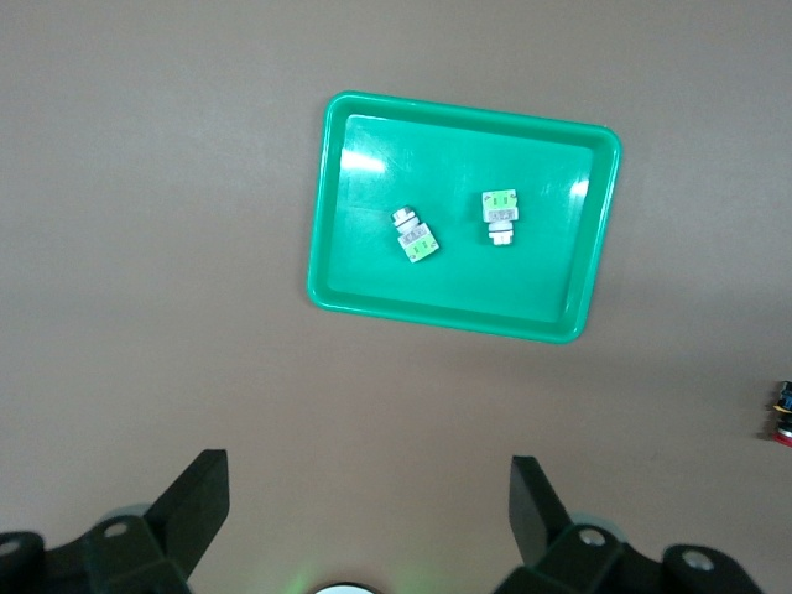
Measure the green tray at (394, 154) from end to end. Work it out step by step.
Real size ≈ 33.4 cm
Opposite edges: (317, 198), (603, 238)
Size in pixels = sqrt((603 - 317)^2 + (238 - 198)^2) = 289 px
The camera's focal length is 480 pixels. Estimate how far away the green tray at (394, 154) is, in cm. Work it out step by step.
Distance = focal length * real size / size in pixels = 480 * 33.4 / 289 = 55.5 cm
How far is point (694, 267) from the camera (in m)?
0.579
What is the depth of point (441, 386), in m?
0.620
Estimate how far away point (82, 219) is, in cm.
59.4
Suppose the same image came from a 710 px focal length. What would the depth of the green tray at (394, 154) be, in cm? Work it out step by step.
Distance = focal length * real size / size in pixels = 710 * 33.4 / 289 = 82.1 cm
